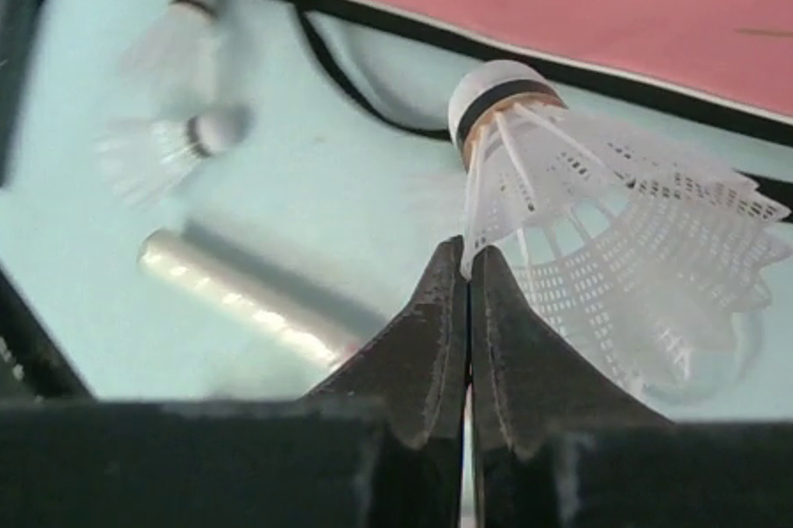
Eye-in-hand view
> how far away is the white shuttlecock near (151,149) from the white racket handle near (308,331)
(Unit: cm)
~15.4 centimetres
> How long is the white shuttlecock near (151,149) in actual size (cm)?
I'd put the white shuttlecock near (151,149) at 7.4 centimetres.
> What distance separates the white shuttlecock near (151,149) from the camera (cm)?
Estimated at 46.7 centimetres.
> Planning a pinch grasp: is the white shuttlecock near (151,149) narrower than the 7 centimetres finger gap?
Yes
